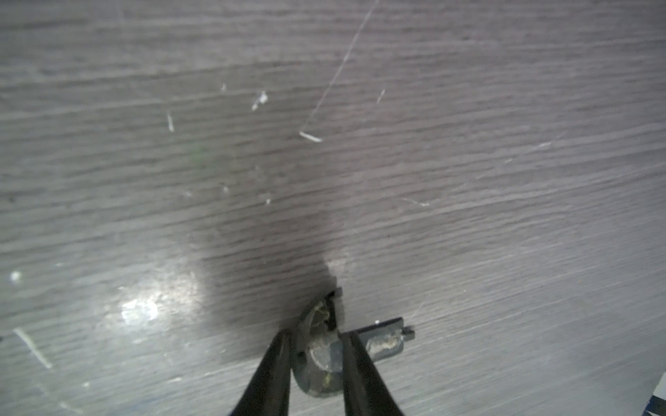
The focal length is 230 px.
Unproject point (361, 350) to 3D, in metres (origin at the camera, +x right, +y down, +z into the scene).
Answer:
(0.014, 0.045, 0.079)

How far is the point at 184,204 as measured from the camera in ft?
0.240

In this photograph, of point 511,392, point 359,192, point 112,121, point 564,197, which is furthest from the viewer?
point 511,392

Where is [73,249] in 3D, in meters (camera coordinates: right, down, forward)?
(-0.073, 0.011, 0.069)

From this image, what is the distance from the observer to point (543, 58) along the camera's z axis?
3.48 inches

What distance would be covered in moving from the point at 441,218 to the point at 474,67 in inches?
2.11

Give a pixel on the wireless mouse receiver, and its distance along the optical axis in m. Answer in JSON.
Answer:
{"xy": [323, 355], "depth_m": 0.101}

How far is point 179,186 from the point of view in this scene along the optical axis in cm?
7.1

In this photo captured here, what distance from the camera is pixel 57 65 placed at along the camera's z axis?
57 millimetres

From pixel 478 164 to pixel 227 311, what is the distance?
113mm

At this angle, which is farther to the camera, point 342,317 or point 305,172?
point 342,317

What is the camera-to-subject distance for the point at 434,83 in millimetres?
81

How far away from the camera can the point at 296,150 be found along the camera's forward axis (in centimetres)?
7.7

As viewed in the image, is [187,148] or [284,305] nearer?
[187,148]

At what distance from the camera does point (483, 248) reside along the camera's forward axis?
10.9 cm

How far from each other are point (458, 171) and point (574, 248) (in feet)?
0.308

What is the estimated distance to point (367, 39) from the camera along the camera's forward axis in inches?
2.83

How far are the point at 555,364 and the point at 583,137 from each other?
0.142 m
